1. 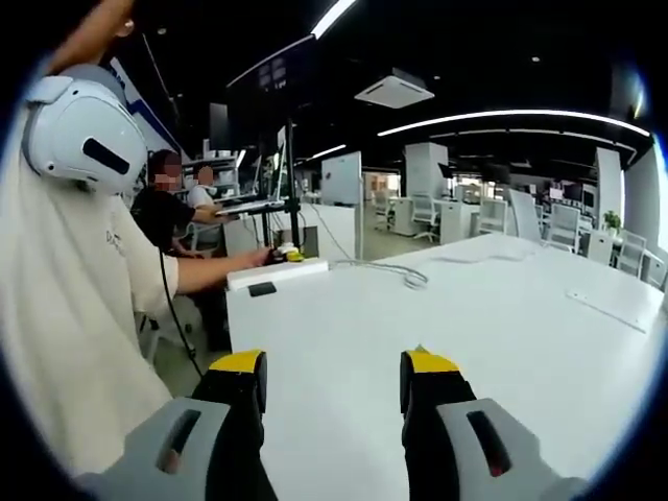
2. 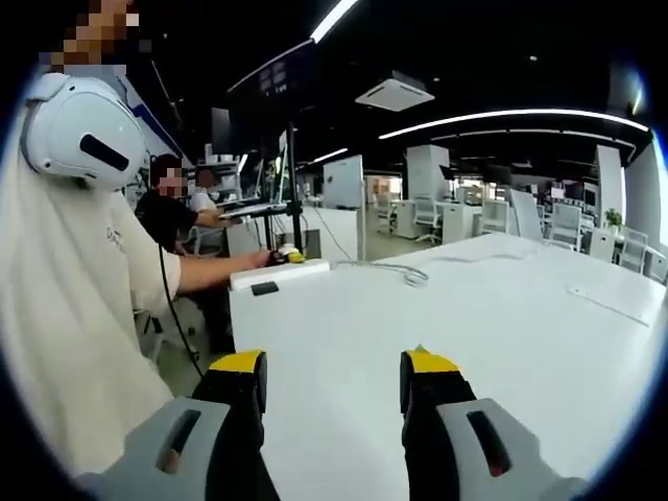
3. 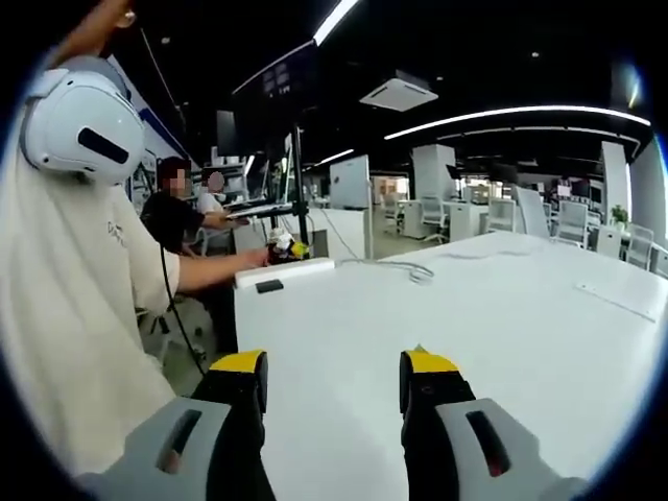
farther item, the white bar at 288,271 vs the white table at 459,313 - the white bar
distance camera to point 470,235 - 3.0 m
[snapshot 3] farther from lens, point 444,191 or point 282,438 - point 444,191
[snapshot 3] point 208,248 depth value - 2.0 m
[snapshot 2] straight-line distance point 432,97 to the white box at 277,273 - 3.5 m
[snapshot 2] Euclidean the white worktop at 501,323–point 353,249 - 1.9 m
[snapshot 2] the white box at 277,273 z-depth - 0.5 m
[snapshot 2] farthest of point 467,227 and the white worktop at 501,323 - point 467,227
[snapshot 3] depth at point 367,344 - 0.2 m
